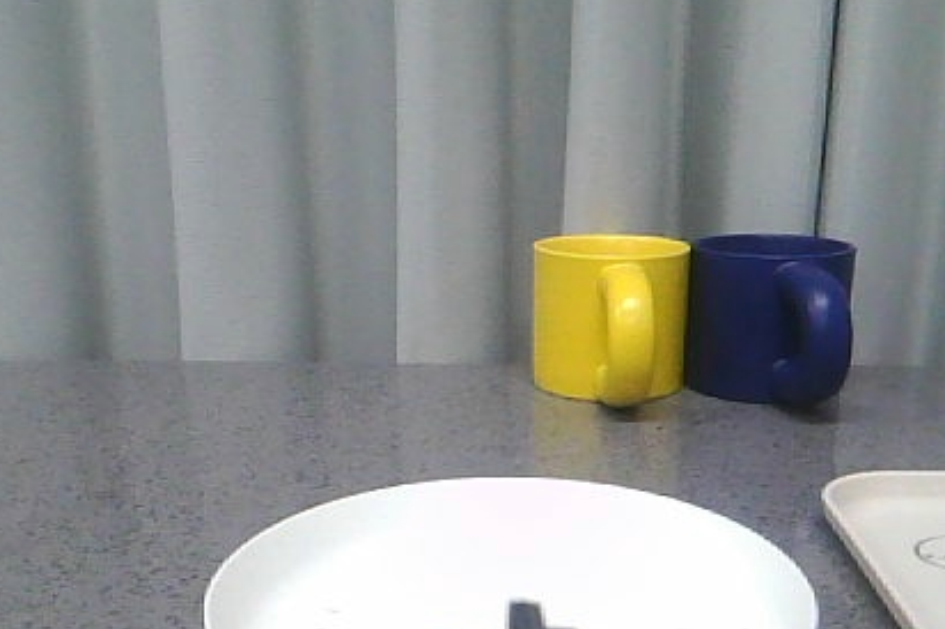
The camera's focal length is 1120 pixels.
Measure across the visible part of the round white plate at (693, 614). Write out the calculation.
Actual size ~ 17.7 cm
Opposite edges: (205, 622), (815, 618)
Size in the image = sqrt((815 - 205)**2 + (622 - 618)**2) = 610 px
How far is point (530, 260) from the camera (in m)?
0.708
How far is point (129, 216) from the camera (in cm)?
72.2
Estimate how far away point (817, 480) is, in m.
0.494
